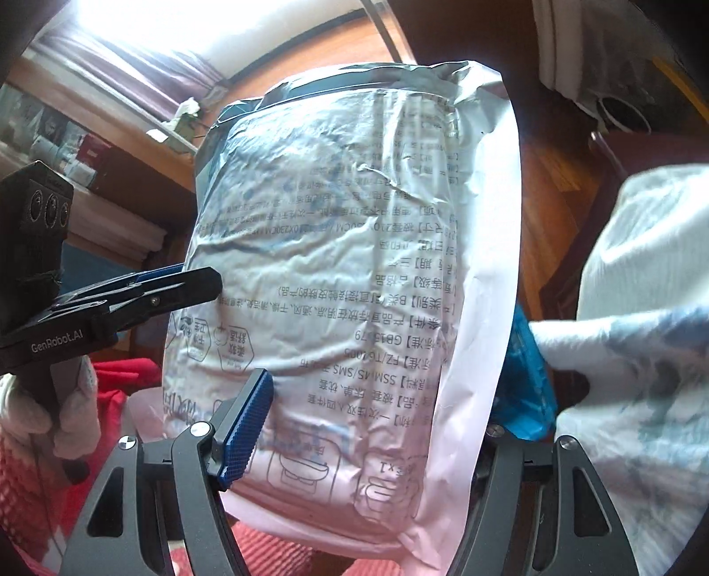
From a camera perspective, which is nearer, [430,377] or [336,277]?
[430,377]

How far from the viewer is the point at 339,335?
9.8 centimetres

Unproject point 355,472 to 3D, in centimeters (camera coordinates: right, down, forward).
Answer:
(0.2, 6.1, 8.6)

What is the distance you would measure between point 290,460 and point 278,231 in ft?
0.33

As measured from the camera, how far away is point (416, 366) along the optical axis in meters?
0.09

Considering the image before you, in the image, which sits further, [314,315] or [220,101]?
[220,101]

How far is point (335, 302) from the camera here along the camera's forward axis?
0.331 ft

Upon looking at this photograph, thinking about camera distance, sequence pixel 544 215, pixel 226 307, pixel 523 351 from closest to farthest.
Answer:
pixel 226 307 < pixel 523 351 < pixel 544 215

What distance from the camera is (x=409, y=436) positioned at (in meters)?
0.08

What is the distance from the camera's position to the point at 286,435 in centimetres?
10.0

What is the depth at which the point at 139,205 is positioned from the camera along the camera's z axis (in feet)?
4.53

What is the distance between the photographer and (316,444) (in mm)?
95

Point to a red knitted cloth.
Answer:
(274, 555)

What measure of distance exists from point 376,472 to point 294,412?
0.04m

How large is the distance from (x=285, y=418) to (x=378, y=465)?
4.1 centimetres

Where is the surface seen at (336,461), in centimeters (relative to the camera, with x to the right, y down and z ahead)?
(-0.5, 5.9, 9.1)

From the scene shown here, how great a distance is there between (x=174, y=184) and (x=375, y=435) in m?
1.81

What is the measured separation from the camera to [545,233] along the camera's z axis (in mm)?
621
